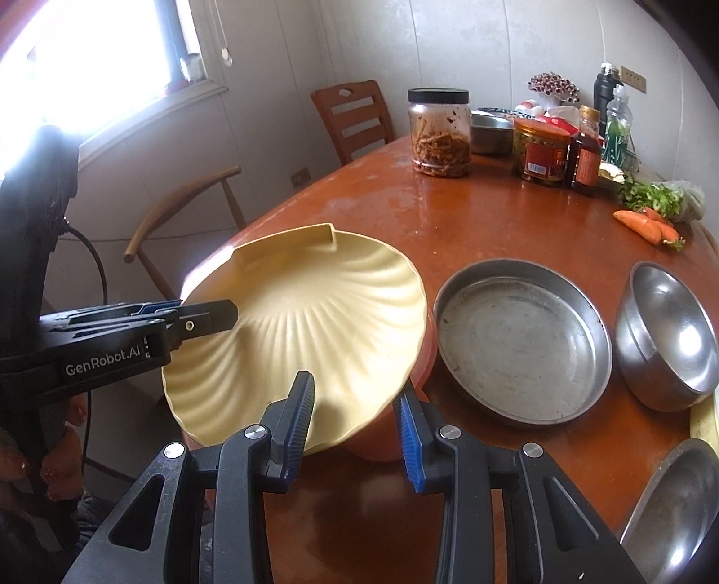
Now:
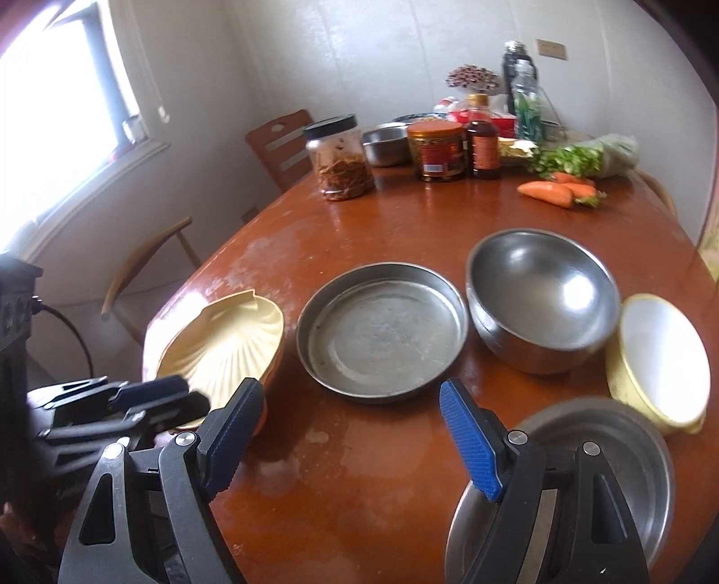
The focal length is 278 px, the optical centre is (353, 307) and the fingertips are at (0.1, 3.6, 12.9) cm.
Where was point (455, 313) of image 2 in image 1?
[592, 336]
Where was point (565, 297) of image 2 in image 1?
[680, 342]
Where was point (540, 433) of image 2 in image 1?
[666, 475]
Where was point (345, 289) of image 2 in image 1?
[476, 281]
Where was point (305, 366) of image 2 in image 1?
[447, 367]
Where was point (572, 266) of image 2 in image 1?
[689, 313]
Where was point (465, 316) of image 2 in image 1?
[608, 342]
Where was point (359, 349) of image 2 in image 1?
[497, 358]
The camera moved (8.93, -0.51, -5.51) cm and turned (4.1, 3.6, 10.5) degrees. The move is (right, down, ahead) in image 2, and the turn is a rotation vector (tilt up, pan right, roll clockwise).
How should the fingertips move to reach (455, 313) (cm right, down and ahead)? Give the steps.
Match in image 1: (592, 336)
Lens distortion: too large to triangulate
Depth by eye ≈ 22.1 cm
Right of the camera ≈ 8.4 cm
Down from the camera ≈ 0.5 cm
Offset = (right, down, depth) − fingertips = (8.4, 0.5, 22.1) − (0.1, 3.6, 12.9) = (8.3, -3.1, 9.2) cm
Would closing now pinch that exact spot? no
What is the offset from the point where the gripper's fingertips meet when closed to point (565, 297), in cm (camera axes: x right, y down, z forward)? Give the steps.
Match in image 1: (680, 342)
Lens distortion: too large to triangulate
Depth by eye ≈ 16.7 cm
Right of the camera ≈ 16.1 cm
Down from the camera ≈ -0.8 cm
Offset = (right, down, depth) − fingertips = (16.1, -0.8, 16.7) − (0.1, 3.6, 12.9) = (16.0, -4.4, 3.8) cm
Would closing now pinch that exact spot? no
